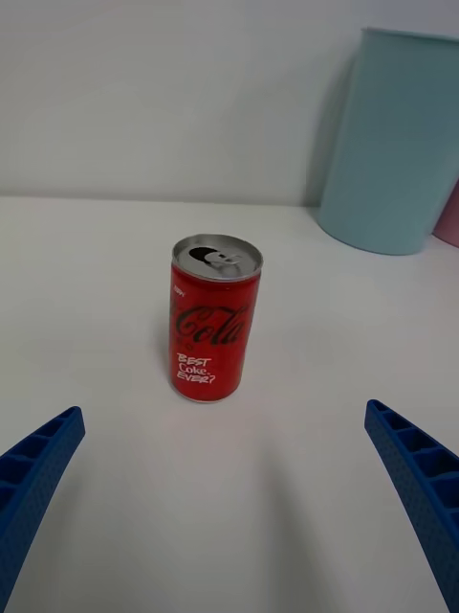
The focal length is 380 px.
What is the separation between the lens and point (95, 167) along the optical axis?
0.50 meters

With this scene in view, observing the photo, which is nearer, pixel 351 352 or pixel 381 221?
pixel 351 352

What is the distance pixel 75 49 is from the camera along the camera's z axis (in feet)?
1.39

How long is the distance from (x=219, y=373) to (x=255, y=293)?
0.06 m

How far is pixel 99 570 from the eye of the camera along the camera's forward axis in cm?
15.7

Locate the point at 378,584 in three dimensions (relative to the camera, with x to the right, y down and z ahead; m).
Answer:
(0.066, 0.121, 0.163)

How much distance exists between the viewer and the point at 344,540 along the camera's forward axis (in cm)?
17.8

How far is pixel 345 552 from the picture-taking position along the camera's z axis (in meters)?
0.17

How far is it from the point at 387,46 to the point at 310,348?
1.026ft

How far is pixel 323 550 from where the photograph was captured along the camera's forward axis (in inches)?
6.81

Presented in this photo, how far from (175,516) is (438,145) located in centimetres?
42.7

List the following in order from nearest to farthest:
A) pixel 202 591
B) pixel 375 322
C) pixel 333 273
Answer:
pixel 202 591
pixel 375 322
pixel 333 273

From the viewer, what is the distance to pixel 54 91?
0.44 m

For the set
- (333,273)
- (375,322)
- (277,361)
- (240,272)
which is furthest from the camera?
(333,273)

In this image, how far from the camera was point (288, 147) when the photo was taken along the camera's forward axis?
519 millimetres

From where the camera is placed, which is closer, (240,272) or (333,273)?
(240,272)

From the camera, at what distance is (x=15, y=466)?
115mm

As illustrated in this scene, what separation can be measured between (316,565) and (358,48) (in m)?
0.54

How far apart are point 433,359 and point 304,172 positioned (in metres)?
0.34

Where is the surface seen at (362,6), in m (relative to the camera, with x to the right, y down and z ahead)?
(0.156, -0.350, 0.432)

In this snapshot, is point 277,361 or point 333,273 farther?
point 333,273

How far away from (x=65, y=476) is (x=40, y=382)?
76mm

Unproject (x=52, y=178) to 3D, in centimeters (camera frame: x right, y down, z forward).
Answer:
(-23.7, -17.5, 50.2)
